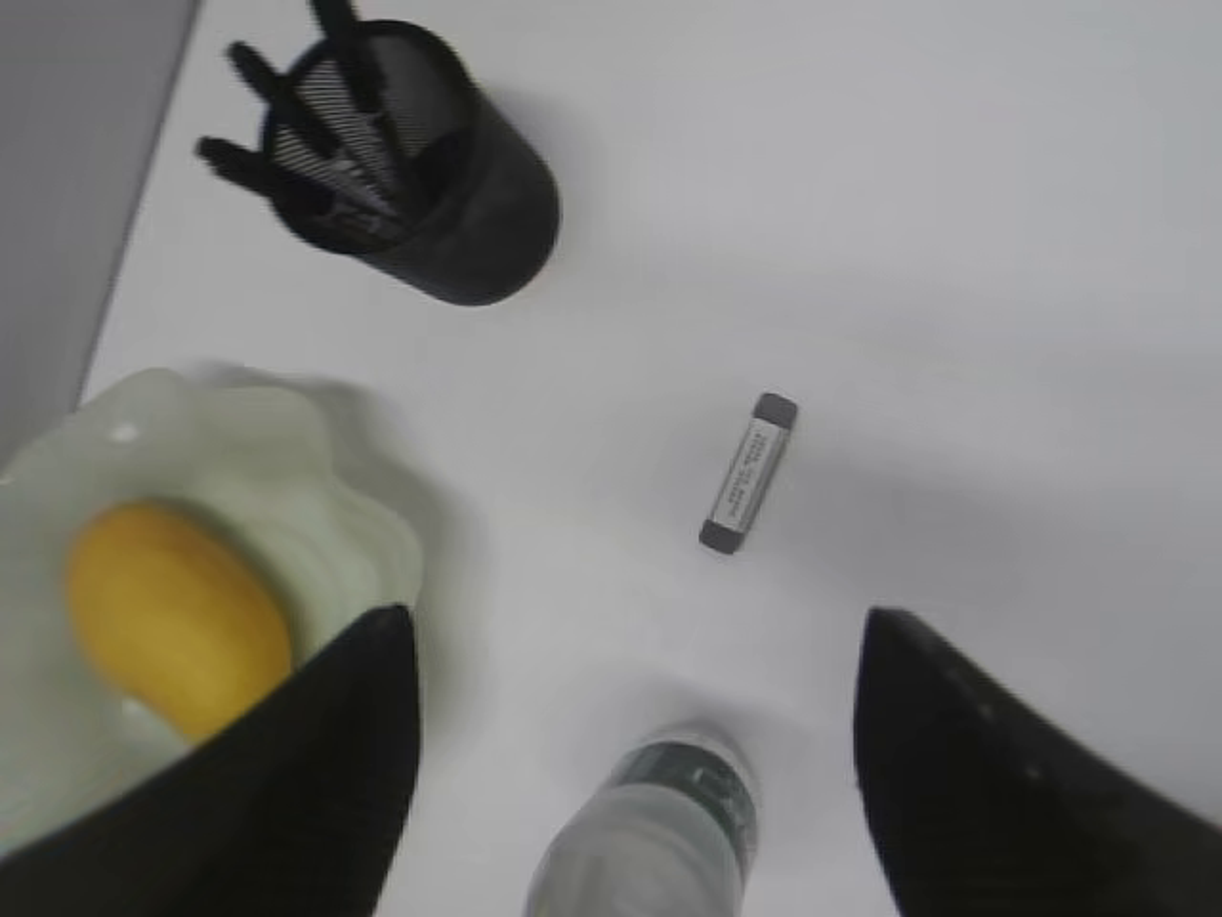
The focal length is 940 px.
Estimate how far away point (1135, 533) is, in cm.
34.1
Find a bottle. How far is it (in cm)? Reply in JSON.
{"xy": [659, 845], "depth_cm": 25.3}
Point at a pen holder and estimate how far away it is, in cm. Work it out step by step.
Position in the image: (468, 243)
Endpoints: (374, 266), (460, 62)
Size in the image = sqrt((460 - 374)**2 + (266 - 62)**2) = 221 px
Real size ~ 7.5 cm
Depth = focal length * real size / size in the image = 940 * 7.5 / 221 = 31.9 cm
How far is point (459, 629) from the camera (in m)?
0.396
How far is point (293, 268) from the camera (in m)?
0.430
